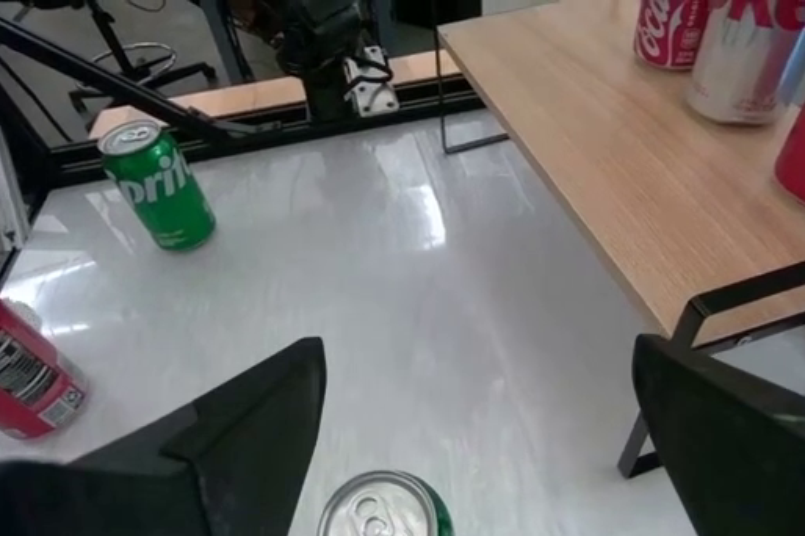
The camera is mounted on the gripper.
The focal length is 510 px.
To look directly at the red-sided can located at <666, 30>, should a person sharing the camera's viewpoint turn left or right? Return JSON.
Answer: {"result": "right"}
If you covered the right half of this photo with your hand, would most of the red can located at <5, 375> still be visible? Return JSON.
Answer: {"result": "yes"}
Sweeping a vertical line from the image's left edge toward its right, would it reach the silver can located at <750, 55> before the red can located at <5, 375>? Return JSON.
Answer: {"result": "no"}
If the red-sided can located at <666, 30> were pushed to the left in the image, would it end up nearer the photo's centre? Return JSON.
Answer: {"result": "yes"}
Suppose the wrist-camera picture is spun 180 degrees. Of the red can located at <5, 375> or the red-sided can located at <666, 30>, which ends up closer to the image's top? Return JSON.
Answer: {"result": "the red can"}
